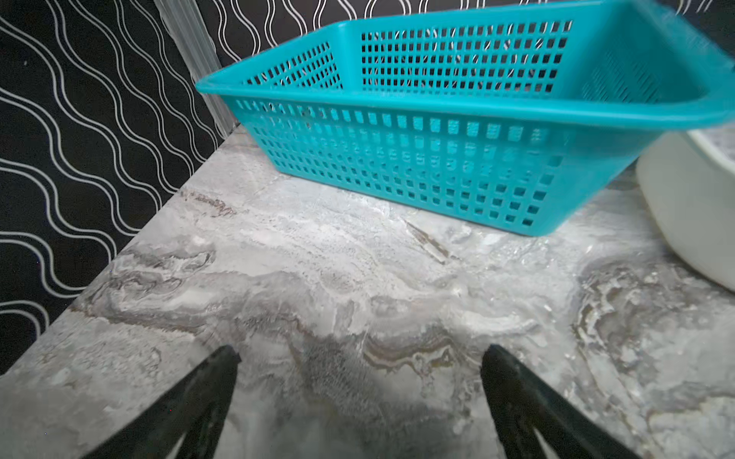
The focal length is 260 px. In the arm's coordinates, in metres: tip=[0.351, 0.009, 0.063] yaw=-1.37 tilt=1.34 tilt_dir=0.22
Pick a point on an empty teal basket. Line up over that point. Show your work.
Empty teal basket: at (437, 158)
Going straight down, the gripper lands at: (375, 411)
Offset right in the picture ≈ 0.054 m
Offset up in the picture ≈ 0.122 m
Picture right, in the arm's axes = (cos(yaw), sin(yaw)) = (cos(-1.37), sin(-1.37)) = (0.199, -0.980)
Picture up, in the arm's axes = (-sin(yaw), cos(yaw)) = (0.980, 0.199)
Move = offset right × picture right + offset up × picture up = 0.054 × (0.199, -0.980) + 0.122 × (0.980, 0.199) = (0.130, -0.029) m
New position = tip + move = (0.351, 0.009) + (0.130, -0.029) = (0.481, -0.020) m
Length of the move = √(0.130² + (-0.029)²) = 0.133 m
Lined up already (within 0.02 m)? 0.133 ≥ 0.02, so no
